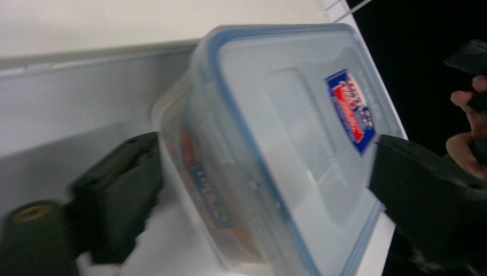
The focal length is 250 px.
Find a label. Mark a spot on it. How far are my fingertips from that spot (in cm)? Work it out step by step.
Where the fingertips would meet: at (264, 154), depth ≈ 11.4 cm
Label: at (349, 108), depth ≈ 16.1 cm
Ahead = object depth - fingertip depth = 16.1 - 11.4 = 4.7 cm
Right of the fingertips ≈ 5.9 cm
Down from the fingertips ≈ -2.7 cm
Straight-line distance = √(ahead² + right² + down²) = √(4.7² + 5.9² + (-2.7)²) = 8.0 cm
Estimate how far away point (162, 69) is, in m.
0.15
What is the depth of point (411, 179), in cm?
7.5
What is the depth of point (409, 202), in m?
0.07
